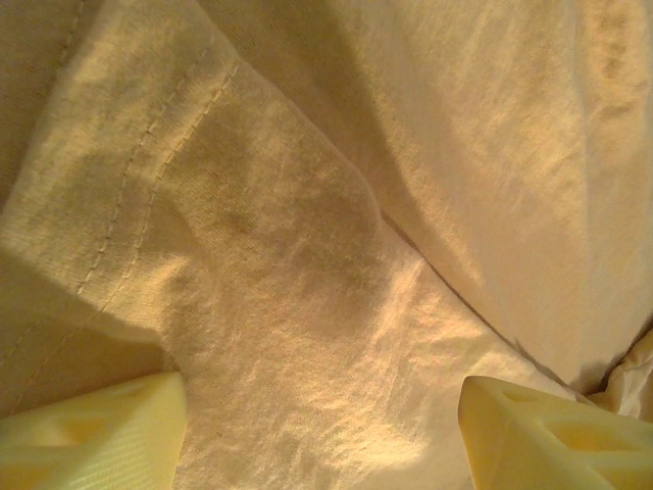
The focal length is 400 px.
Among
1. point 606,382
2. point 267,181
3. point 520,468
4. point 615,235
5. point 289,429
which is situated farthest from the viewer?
point 606,382

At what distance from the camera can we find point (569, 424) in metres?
0.072

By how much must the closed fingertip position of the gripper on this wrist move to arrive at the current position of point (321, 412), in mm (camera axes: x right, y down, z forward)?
(0, 17, 30)

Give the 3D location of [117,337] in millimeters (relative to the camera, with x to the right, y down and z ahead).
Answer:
(-41, 18, 82)

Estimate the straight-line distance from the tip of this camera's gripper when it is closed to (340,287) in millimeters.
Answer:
29

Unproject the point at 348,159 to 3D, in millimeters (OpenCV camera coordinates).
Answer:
(8, -23, 106)

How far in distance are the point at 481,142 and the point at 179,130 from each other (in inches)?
4.05

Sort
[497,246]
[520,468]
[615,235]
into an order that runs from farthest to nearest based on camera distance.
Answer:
[615,235], [497,246], [520,468]

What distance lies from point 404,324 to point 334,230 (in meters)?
0.051

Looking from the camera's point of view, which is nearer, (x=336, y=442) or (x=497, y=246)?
(x=336, y=442)

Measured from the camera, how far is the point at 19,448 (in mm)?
61

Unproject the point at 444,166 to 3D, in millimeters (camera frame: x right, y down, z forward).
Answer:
(41, -26, 130)

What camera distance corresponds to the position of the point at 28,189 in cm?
6.8

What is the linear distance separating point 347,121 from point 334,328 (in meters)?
0.056

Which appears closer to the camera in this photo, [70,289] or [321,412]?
[70,289]

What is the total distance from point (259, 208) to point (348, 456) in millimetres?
97

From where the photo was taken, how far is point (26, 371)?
2.91 inches

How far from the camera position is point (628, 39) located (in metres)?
0.164

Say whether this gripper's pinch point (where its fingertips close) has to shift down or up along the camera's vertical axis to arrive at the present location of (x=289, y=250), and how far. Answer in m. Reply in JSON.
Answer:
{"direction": "up", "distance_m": 0.034}

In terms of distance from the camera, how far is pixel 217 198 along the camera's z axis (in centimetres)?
8.7

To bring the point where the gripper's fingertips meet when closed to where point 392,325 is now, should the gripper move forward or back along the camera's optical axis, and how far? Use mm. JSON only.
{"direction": "forward", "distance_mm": 36}

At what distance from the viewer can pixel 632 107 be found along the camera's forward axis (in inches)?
7.32

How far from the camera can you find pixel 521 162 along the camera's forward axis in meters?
0.154

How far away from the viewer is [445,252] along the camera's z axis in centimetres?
14.1

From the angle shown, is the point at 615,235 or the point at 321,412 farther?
the point at 615,235

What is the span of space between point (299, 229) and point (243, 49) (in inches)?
1.65

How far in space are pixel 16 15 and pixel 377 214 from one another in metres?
0.084
